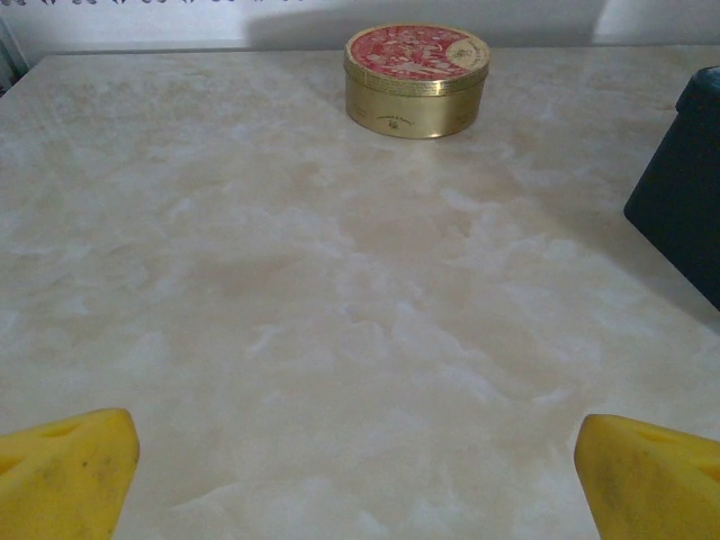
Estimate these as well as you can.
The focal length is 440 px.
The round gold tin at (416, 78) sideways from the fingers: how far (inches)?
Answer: right: 1.5 inches
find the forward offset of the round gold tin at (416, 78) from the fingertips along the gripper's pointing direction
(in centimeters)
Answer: 22.7 centimeters
